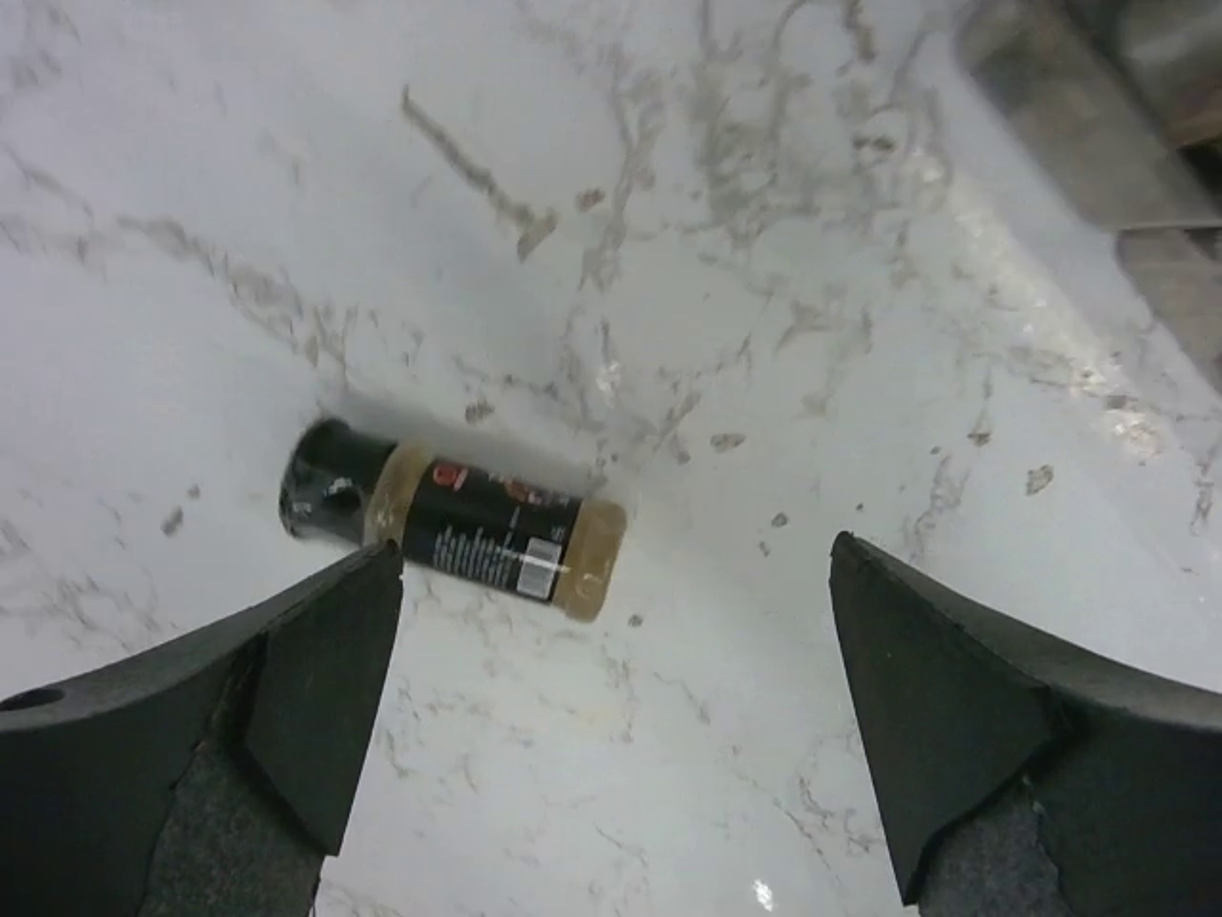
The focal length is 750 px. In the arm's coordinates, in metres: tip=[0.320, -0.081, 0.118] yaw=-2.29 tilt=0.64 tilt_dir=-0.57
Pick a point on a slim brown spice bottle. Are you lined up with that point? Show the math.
Slim brown spice bottle: at (493, 530)
Spot straight below the gripper: (651, 437)
Error right in the image: about -0.045 m
Error up in the image: about -0.023 m
Image right, in the arm's axes = (cos(yaw), sin(yaw)) = (cos(-2.29), sin(-2.29)) = (-0.659, -0.752)
Image up, in the arm's axes = (-sin(yaw), cos(yaw)) = (0.752, -0.659)
Move = error right * image right + error up * image up = -0.045 * (-0.659, -0.752) + (-0.023) * (0.752, -0.659) = (0.012, 0.049) m
New position = tip + move = (0.320, -0.081) + (0.012, 0.049) = (0.332, -0.032) m
Length of the move = sqrt(0.012^2 + 0.049^2) = 0.050 m
Lined up (within 0.02 m)? 0.050 >= 0.02, so no
